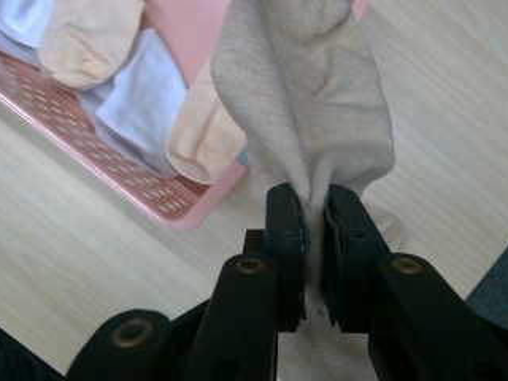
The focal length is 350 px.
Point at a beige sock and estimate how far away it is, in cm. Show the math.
Pixel: (91, 30)
Edges: (40, 45), (130, 45)
Size in pixels = 130 - 40 = 90 px
Physical size ≈ 7.7 cm
Distance = focal length * physical size / size in pixels = 350 * 7.7 / 90 = 29.9 cm
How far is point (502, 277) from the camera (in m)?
0.984
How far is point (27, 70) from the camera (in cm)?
29.9
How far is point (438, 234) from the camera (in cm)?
31.9
